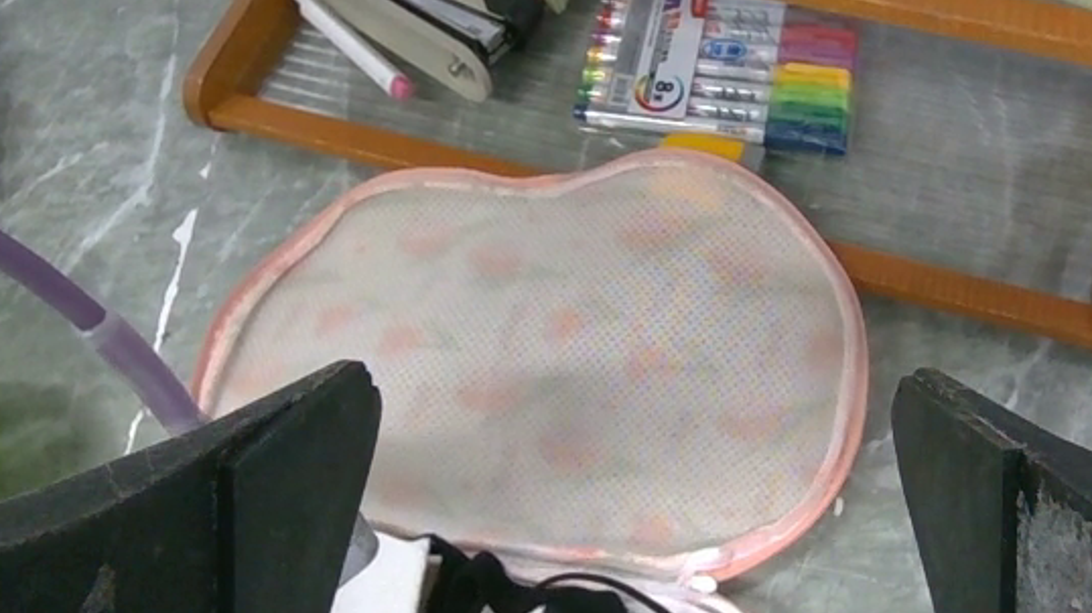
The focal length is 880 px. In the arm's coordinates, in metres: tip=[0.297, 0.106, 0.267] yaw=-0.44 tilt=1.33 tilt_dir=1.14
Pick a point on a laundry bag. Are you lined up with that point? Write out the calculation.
Laundry bag: pixel (599, 319)
Going straight down, the gripper lands at: (688, 586)
Error right in the image: about -0.039 m
Error up in the image: about 0.115 m
Image right, in the arm's axes = (cos(yaw), sin(yaw)) = (cos(-0.44), sin(-0.44)) = (0.905, -0.426)
Image up, in the arm's axes = (-sin(yaw), cos(yaw)) = (0.426, 0.905)
Move = error right * image right + error up * image up = -0.039 * (0.905, -0.426) + 0.115 * (0.426, 0.905) = (0.014, 0.121) m
Target = tip + move = (0.297, 0.106) + (0.014, 0.121) = (0.311, 0.227) m
Distance to move = sqrt(0.014^2 + 0.121^2) = 0.122 m
Lined up (within 0.02 m)? 0.122 >= 0.02, so no
